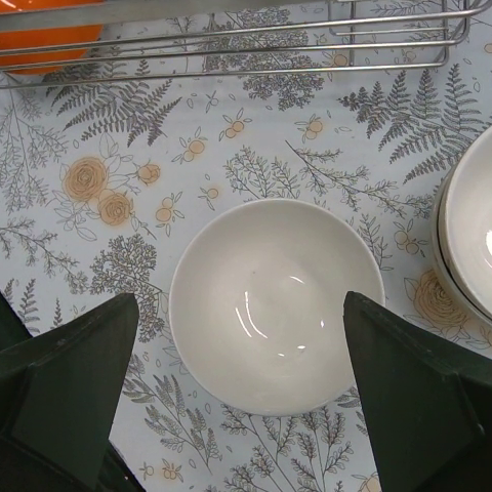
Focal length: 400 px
Seen from the wrist camera, the white bowl at column 261, row 281 is offset from the fingertips by 1.4 cm to the right.
Horizontally, the dish rack at column 403, row 31 is offset from the gripper to the right.
The forward offset of the white bowl at column 261, row 281 from the gripper's fingertips along the approach axis is 8.4 cm.
The approach depth from the fingertips to the dish rack at column 403, row 31 is about 24.9 cm.
